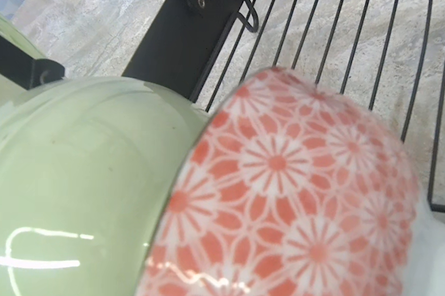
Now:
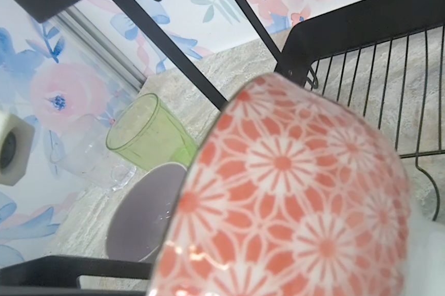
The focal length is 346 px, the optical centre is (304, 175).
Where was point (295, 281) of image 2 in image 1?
moved
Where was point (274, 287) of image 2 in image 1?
moved
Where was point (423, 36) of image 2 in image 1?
out of view
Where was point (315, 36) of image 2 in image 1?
out of view
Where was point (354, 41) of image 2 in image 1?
out of view
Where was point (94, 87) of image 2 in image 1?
out of view
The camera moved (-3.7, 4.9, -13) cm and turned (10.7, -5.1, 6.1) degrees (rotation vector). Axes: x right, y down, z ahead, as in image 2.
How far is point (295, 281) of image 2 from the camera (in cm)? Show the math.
Match in image 1: it moved, so can't triangulate
Depth ≈ 6.2 cm
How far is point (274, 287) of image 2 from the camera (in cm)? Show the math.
Match in image 1: it moved, so can't triangulate
Depth ≈ 6.1 cm
